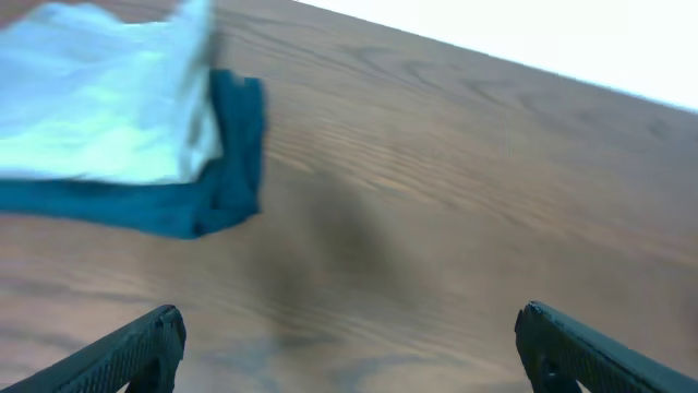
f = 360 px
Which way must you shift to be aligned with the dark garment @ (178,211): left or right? left
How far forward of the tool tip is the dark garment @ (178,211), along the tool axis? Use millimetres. 220 millimetres
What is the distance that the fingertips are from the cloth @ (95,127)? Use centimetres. 33.4 centimetres
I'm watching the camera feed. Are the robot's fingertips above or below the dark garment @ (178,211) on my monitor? below
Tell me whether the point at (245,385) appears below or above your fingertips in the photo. below
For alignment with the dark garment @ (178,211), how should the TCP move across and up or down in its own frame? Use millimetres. 162 millimetres to the left, then 85 millimetres down
